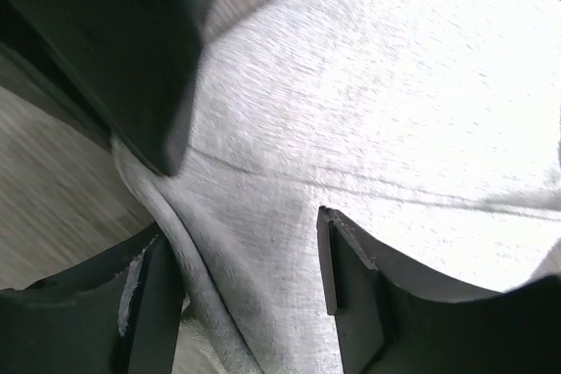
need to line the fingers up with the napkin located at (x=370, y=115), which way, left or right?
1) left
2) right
2)
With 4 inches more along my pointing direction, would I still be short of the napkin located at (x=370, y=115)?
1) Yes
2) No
2)
